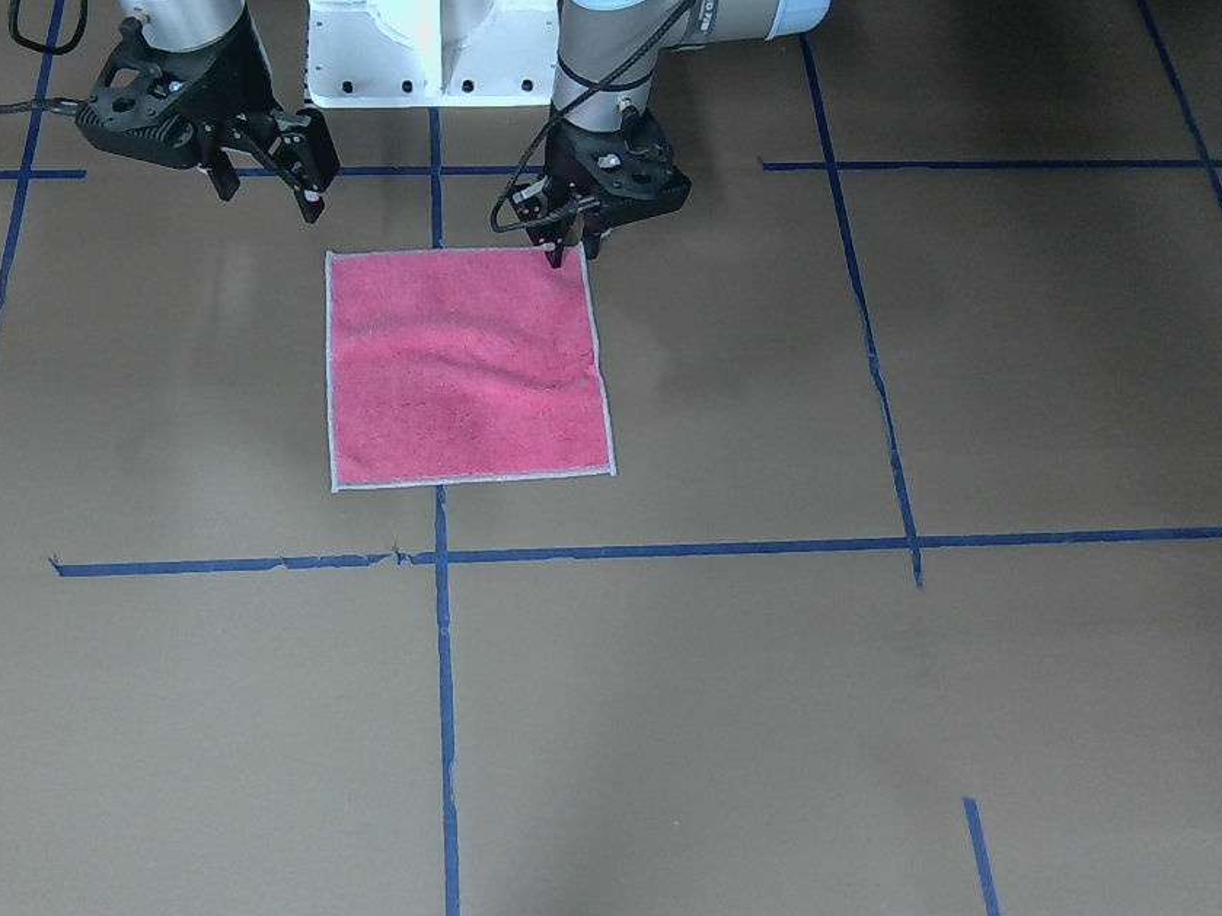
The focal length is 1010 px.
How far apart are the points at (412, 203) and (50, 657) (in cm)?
51.5
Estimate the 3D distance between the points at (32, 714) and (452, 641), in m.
0.325
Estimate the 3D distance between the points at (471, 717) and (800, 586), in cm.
29.4
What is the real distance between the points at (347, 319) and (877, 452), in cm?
48.9
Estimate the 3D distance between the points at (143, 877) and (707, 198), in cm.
77.2
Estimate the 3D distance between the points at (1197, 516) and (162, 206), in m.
0.985
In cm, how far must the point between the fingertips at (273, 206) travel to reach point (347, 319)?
13.9
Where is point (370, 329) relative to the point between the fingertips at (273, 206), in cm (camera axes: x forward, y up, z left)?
9.9, -9.0, -6.5
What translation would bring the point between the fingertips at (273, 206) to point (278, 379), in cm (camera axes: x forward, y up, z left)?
7.6, -13.6, 1.3
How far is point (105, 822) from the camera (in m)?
0.745
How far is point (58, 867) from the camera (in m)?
0.729
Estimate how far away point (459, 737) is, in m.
0.778
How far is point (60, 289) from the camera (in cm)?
92.2
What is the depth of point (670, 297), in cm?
95.2
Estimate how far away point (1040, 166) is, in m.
1.029
